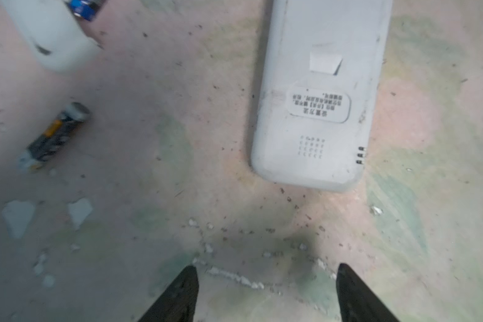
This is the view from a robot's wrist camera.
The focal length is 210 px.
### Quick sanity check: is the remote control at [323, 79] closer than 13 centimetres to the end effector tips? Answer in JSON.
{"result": true}

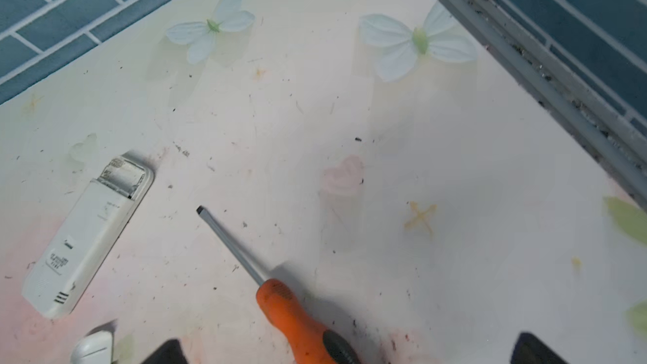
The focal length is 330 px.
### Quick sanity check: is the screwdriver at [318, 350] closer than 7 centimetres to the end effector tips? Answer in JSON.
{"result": false}

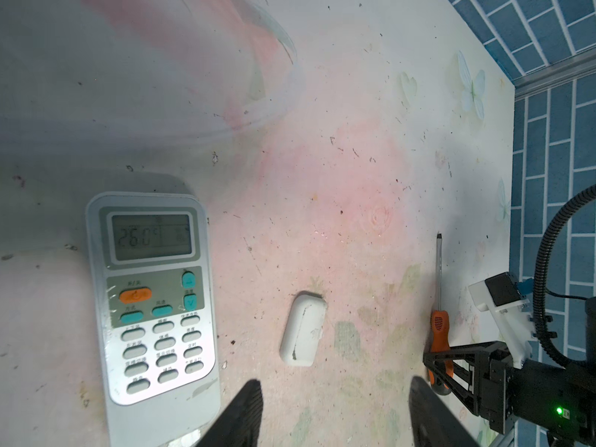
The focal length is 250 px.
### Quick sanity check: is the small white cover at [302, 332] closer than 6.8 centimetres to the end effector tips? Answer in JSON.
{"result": false}

